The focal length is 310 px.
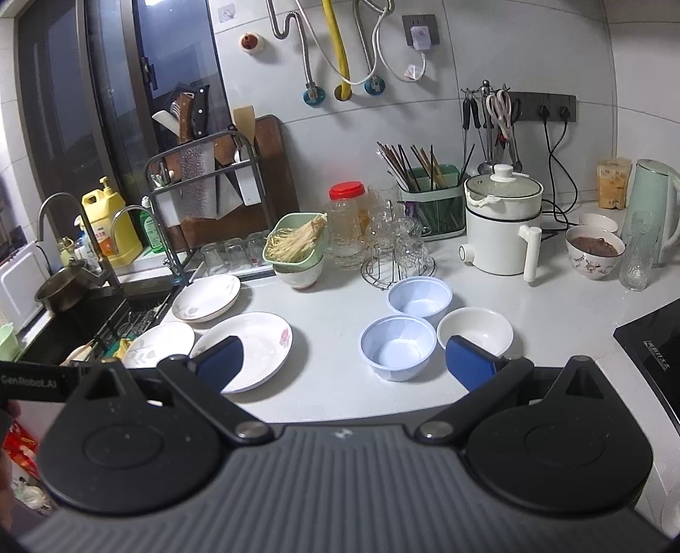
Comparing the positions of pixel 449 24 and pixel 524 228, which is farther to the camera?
pixel 449 24

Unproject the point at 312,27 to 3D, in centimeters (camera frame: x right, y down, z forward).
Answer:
(-8.0, -57.2, 61.6)

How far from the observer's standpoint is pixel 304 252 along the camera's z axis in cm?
64.7

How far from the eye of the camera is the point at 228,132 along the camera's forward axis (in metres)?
0.612

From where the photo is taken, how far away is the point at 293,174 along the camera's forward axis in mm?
824

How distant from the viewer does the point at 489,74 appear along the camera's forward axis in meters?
0.680

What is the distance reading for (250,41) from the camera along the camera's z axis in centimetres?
62.1

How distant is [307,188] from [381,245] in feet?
0.902

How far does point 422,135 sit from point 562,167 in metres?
0.485

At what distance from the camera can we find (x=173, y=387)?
6.9 centimetres

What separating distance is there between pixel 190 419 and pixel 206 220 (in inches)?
33.24

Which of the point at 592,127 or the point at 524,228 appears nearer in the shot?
the point at 524,228

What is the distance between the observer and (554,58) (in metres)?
0.628

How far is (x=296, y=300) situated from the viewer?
67.3 centimetres

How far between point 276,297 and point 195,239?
331 mm

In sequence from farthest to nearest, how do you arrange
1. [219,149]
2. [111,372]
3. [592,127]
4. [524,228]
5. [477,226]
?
[592,127] > [219,149] > [477,226] > [524,228] > [111,372]

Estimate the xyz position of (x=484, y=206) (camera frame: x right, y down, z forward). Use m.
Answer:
(0.270, -0.105, 0.559)

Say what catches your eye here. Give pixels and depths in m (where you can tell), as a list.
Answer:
- cooktop (655,353)
- smaller plate (207,297): 0.734 m
- white bowl (475,330): 0.479 m
- large rose-patterned plate (255,347): 0.548 m
- leaf-patterned plate (160,345): 0.586 m
